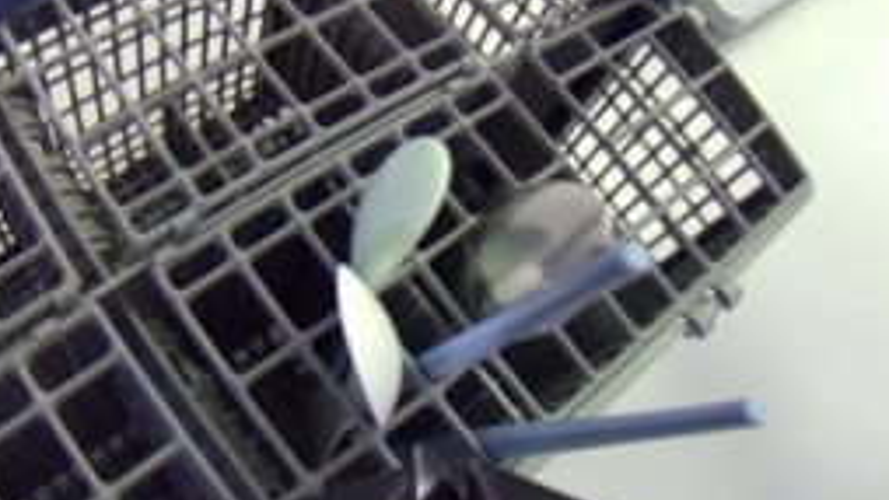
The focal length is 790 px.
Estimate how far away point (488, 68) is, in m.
0.18
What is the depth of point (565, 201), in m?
0.14
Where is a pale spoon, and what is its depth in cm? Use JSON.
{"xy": [393, 229], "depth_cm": 12.8}
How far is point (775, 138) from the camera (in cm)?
19.7
